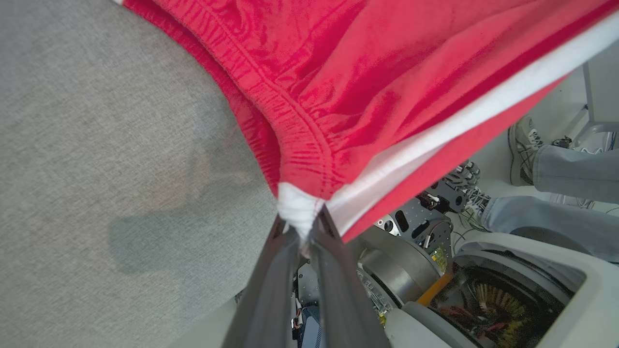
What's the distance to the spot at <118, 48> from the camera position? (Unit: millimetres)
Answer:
131 millimetres
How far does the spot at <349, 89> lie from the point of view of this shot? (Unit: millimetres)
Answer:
147 millimetres
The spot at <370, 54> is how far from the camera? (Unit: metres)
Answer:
0.151 metres
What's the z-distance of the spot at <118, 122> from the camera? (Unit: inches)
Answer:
5.4 inches
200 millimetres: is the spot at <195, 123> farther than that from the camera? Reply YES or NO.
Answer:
NO
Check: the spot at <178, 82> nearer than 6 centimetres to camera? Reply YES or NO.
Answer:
NO
